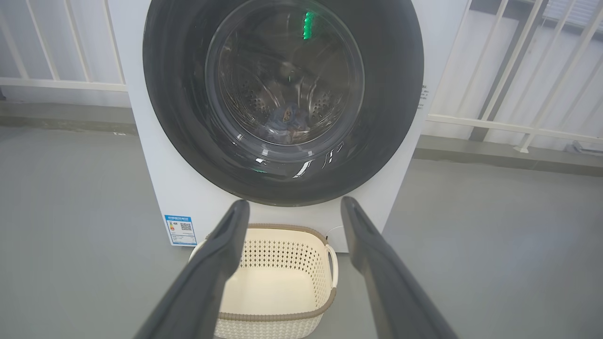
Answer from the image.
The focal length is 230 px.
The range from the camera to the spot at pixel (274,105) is 0.484 metres.
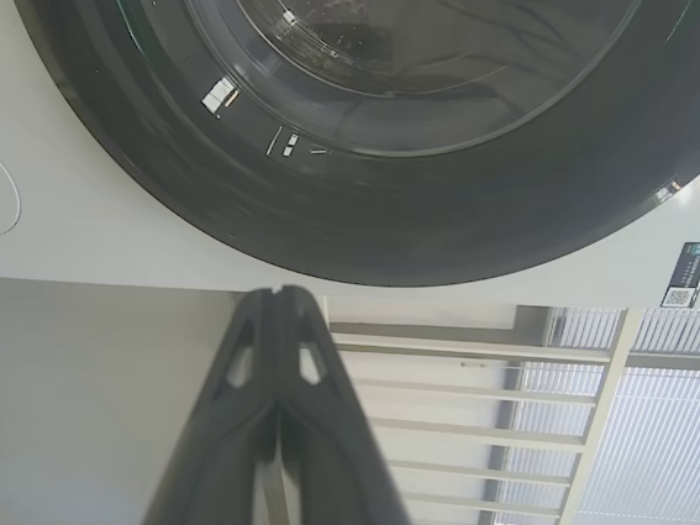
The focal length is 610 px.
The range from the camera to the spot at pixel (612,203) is 0.395 metres.
